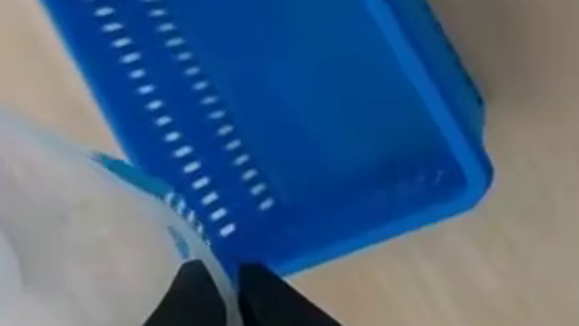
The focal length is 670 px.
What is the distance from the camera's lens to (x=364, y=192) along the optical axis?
25.3cm

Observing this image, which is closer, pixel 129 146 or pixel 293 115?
pixel 129 146

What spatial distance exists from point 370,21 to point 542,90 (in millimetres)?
62

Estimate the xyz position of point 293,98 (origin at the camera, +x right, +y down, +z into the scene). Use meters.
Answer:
(0.001, -0.026, 0.279)

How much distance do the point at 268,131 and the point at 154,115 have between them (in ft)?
0.171

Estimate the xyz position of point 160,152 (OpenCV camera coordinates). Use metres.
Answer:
(-0.050, -0.004, 0.254)

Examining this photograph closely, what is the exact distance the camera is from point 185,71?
10.82 inches

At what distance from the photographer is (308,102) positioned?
0.905ft

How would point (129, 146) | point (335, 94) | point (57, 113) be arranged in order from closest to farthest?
point (129, 146), point (335, 94), point (57, 113)

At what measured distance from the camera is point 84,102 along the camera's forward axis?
0.345 meters

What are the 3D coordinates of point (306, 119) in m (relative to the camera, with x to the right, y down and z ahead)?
(0.006, -0.018, 0.279)

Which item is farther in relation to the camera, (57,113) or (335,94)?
(57,113)

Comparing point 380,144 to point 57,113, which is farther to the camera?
point 57,113

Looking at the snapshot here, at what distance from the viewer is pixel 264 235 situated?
266 mm

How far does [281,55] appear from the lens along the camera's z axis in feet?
0.903

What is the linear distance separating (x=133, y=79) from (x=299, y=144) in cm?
7.4

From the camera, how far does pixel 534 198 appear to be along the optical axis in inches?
9.72

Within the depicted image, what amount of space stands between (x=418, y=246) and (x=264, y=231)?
60 millimetres

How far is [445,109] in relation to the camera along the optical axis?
0.607 ft

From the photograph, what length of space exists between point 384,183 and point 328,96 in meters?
0.043

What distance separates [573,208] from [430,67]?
0.089 m

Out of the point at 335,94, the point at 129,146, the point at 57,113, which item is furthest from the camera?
the point at 57,113

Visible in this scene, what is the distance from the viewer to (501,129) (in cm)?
24.5
